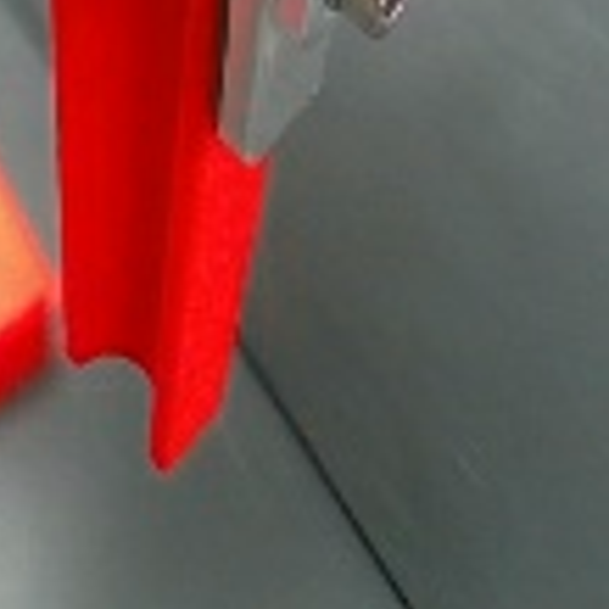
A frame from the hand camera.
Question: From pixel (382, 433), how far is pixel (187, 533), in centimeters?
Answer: ~9 cm.

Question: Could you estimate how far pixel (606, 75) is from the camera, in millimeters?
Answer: ~363 mm.

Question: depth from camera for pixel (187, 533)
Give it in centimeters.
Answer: ~39 cm.

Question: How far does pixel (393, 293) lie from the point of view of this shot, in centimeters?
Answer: ~40 cm.

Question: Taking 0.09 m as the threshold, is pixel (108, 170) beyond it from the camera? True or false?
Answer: True.

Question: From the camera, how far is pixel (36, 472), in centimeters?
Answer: ~38 cm.

